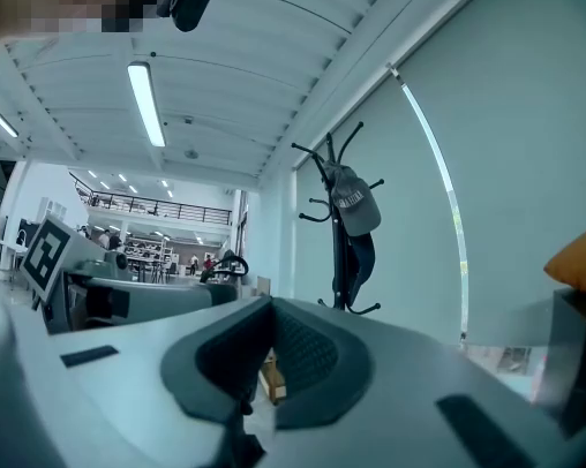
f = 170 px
depth from camera for the coat rack seen at 345,244
Answer in metres. Leave out the unit.
0.59
Looking at this photo, what's the depth of the surface at 242,152 in metres? Leave out the unit.
2.51
Which has the larger depth value, the surface at 385,181 or the surface at 320,233?
surface at 320,233
Could you check which is nearer to the camera, the surface at 294,279 or the surface at 346,208?
surface at 346,208
What's the straight distance from the surface at 248,208 over to the coat rack seen at 345,244 in metres? Leave out the unit.
3.00
Depth estimate for the surface at 279,53, please. Answer in metres. Leave out the unit.
1.07
From where this photo was taken, how far away is the surface at 248,208 in metres? Leave out the unit.
3.35
Using depth, how far is the surface at 242,152 from the surface at 294,279 in metres? Leave out the unit.
2.07
